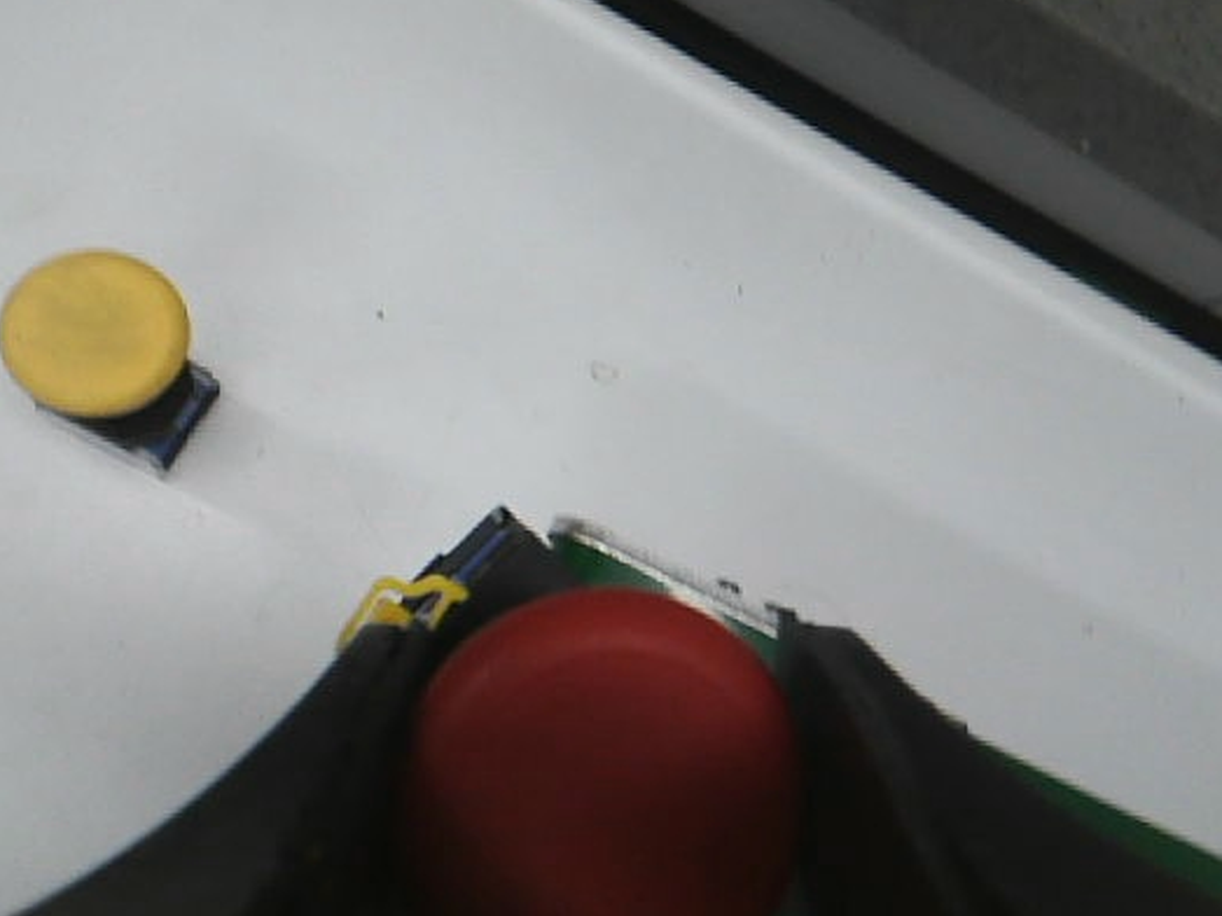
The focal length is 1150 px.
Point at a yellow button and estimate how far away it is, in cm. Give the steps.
Pixel: (92, 337)
Endpoints: (93, 251), (93, 417)
Apparent size = 417 − 251 = 166 px
True size ≈ 3.6 cm
Depth = focal length × true size / apparent size = 1150 × 3.6 / 166 = 24.9 cm
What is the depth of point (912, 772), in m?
0.083
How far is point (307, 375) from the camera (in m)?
0.327
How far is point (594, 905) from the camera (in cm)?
10.2
